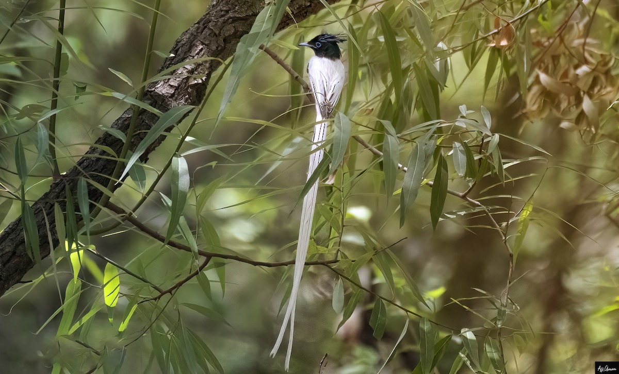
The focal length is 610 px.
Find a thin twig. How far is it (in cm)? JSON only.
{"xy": [200, 251], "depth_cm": 75.4}
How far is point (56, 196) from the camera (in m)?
0.70
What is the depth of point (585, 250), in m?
1.11
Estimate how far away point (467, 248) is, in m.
1.12
